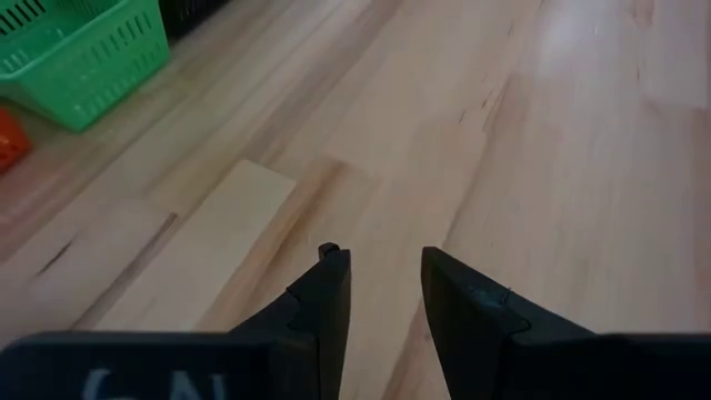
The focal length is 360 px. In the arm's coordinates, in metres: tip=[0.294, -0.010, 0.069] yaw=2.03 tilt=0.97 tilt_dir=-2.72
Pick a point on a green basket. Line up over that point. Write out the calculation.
Green basket: at (82, 46)
Going straight down, the gripper lands at: (372, 336)
Gap right in the picture ≈ -0.175 m
Gap up in the picture ≈ 0.156 m
Picture right, in the arm's axes = (cos(yaw), sin(yaw)) = (cos(2.03), sin(2.03)) = (-0.443, 0.896)
Picture up, in the arm's axes = (-sin(yaw), cos(yaw)) = (-0.896, -0.443)
Move = gap right × picture right + gap up × picture up = -0.175 × (-0.443, 0.896) + 0.156 × (-0.896, -0.443) = (-0.062, -0.226) m
New position = tip + move = (0.294, -0.010) + (-0.062, -0.226) = (0.232, -0.236) m
Length of the move = √((-0.062)² + (-0.226)²) = 0.234 m
Lined up before moving (within 0.02 m)? 0.234 ≥ 0.02, so no
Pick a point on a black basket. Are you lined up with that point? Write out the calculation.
Black basket: at (183, 21)
Going straight down, the gripper lands at: (372, 336)
Gap right in the picture ≈ -0.150 m
Gap up in the picture ≈ 0.244 m
Picture right, in the arm's axes = (cos(yaw), sin(yaw)) = (cos(2.03), sin(2.03)) = (-0.443, 0.896)
Picture up, in the arm's axes = (-sin(yaw), cos(yaw)) = (-0.896, -0.443)
Move = gap right × picture right + gap up × picture up = -0.150 × (-0.443, 0.896) + 0.244 × (-0.896, -0.443) = (-0.152, -0.242) m
New position = tip + move = (0.294, -0.010) + (-0.152, -0.242) = (0.142, -0.252) m
Length of the move = √((-0.152)² + (-0.242)²) = 0.286 m
Lined up (within 0.02 m)? 0.286 ≥ 0.02, so no
